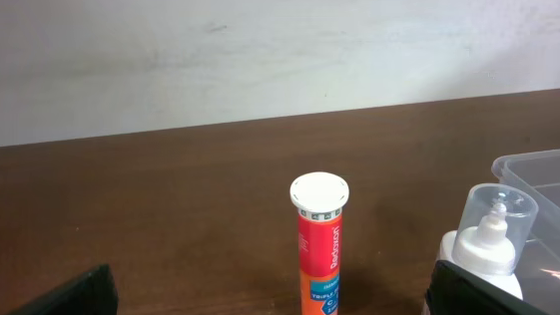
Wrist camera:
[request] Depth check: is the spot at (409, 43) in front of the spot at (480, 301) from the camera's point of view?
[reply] nope
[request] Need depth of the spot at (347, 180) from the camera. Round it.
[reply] 43 cm
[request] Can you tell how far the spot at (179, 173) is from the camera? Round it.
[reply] 48 cm
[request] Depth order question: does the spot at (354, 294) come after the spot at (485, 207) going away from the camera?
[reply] yep
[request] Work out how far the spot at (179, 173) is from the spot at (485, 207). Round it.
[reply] 39 cm
